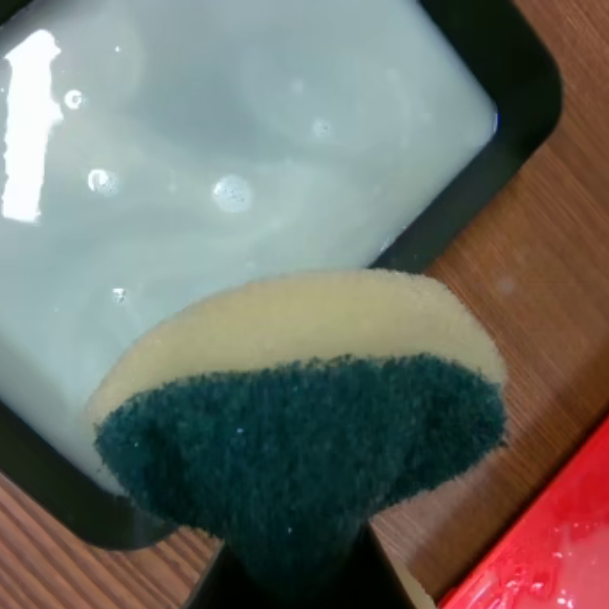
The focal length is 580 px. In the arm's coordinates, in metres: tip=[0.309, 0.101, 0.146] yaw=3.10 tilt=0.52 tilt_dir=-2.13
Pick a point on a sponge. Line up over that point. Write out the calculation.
Sponge: pixel (303, 425)
Spot straight below the gripper: (298, 523)
Offset right in the picture ≈ -0.008 m
Offset up in the picture ≈ 0.023 m
Picture right, in the arm's axes = (cos(yaw), sin(yaw)) = (cos(3.10), sin(3.10)) = (-0.999, 0.042)
Picture up, in the arm's axes = (-sin(yaw), cos(yaw)) = (-0.042, -0.999)
Move = offset right × picture right + offset up × picture up = -0.008 × (-0.999, 0.042) + 0.023 × (-0.042, -0.999) = (0.007, -0.023) m
New position = tip + move = (0.309, 0.101) + (0.007, -0.023) = (0.316, 0.078) m
Distance to move = √(0.007² + (-0.023)²) = 0.024 m
Lined up already (within 0.02 m)? 0.024 ≥ 0.02, so no
